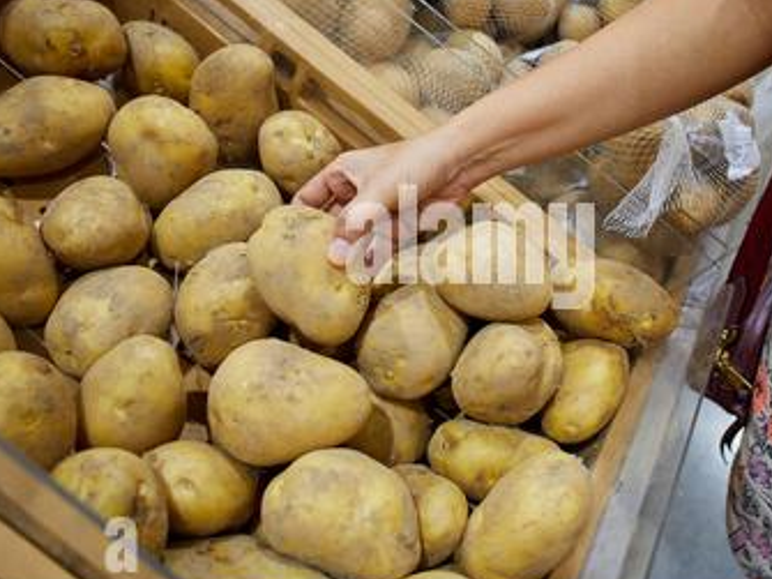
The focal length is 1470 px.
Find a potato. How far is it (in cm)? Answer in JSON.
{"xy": [247, 570], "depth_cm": 83.8}
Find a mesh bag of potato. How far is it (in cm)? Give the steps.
Location: (683, 171)
Opposite edges: (604, 222), (754, 141)
Span in the image = sqrt((754 - 604)^2 + (222 - 141)^2) = 170 px
Physical span ≈ 12.8 cm
Depth = focal length * physical span / span in the image = 1470 * 12.8 / 170 = 110.7 cm
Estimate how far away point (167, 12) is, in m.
1.109
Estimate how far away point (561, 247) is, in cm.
103.2
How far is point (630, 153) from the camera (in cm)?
110.3
